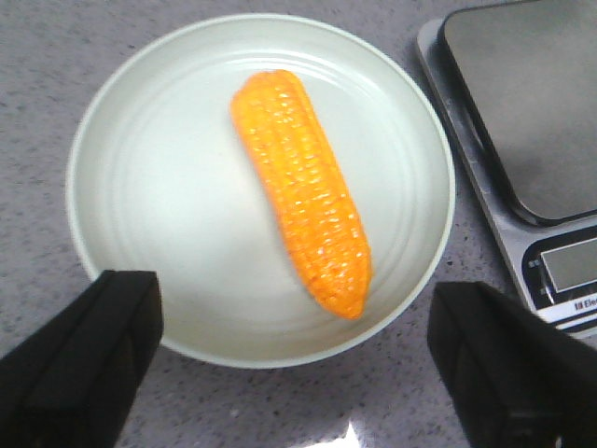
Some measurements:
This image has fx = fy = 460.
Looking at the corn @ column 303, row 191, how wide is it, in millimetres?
Roughly 38 mm

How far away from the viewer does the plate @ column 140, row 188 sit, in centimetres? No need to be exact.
Roughly 25 cm

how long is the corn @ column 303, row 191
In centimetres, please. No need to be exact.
Roughly 13 cm

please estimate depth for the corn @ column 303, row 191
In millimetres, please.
Roughly 220 mm

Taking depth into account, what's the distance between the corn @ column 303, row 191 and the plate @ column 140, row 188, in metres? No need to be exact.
Roughly 0.09 m

